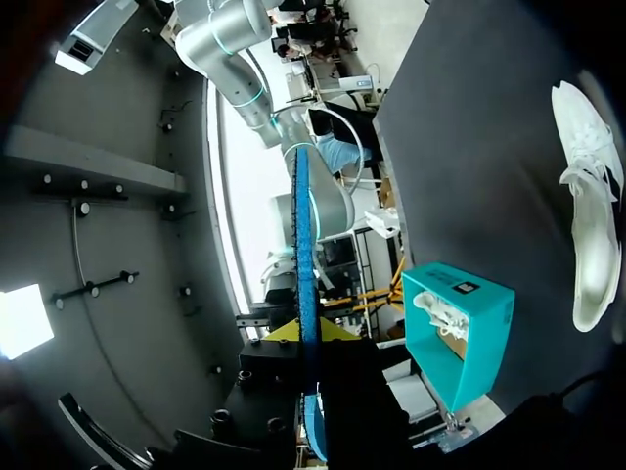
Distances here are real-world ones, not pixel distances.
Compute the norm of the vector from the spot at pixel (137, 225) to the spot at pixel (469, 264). 3.00 m
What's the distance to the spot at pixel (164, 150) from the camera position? 2.55 m
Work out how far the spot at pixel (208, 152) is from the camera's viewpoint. 2.81 m
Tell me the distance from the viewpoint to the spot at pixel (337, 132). 1.46 m
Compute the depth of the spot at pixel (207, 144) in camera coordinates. 2.79 m
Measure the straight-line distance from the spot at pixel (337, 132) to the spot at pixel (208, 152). 2.35 m
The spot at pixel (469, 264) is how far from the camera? 0.42 m
